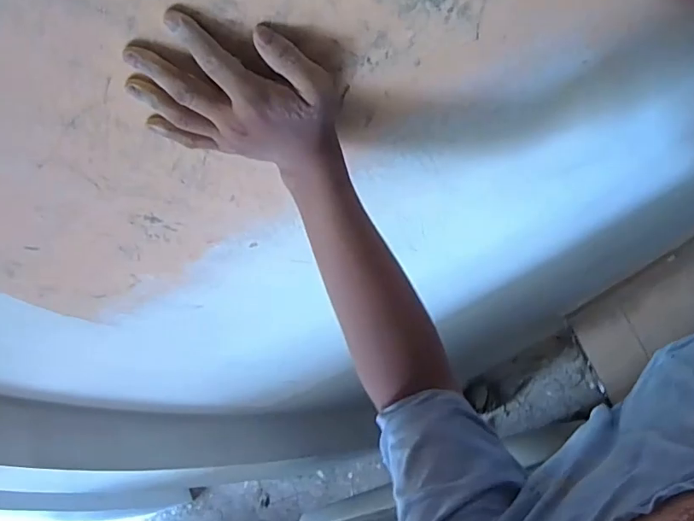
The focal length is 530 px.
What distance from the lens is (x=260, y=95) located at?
0.340 m

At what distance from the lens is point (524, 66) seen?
0.425m

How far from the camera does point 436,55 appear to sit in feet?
1.264

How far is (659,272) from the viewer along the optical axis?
130.8 cm

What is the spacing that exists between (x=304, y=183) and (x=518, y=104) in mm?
230

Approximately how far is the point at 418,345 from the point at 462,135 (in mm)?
212

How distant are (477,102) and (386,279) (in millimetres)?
184

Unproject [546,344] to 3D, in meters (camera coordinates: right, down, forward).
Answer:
(0.641, 0.291, 1.633)

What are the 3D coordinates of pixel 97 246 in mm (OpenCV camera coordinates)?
(-255, -3, 487)

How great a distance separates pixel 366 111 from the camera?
42.6cm

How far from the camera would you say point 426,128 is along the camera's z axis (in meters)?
0.474

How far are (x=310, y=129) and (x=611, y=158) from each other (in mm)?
479

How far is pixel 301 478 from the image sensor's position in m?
2.442

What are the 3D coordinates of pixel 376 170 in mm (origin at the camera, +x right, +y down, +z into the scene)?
(28, -87, 505)

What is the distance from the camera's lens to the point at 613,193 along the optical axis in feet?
2.568

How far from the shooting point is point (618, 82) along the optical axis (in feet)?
1.558
